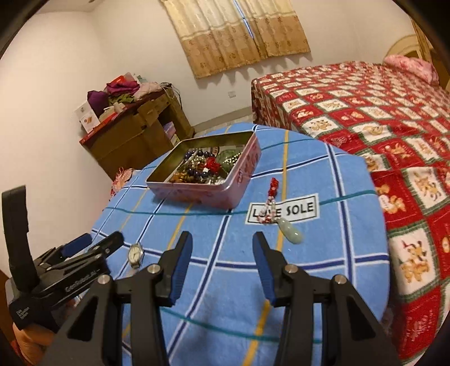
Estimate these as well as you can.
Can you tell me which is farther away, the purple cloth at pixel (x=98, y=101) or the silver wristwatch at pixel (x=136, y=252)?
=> the purple cloth
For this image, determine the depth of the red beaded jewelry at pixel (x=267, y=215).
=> 22.1 cm
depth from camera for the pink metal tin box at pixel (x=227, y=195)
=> 24.0 cm
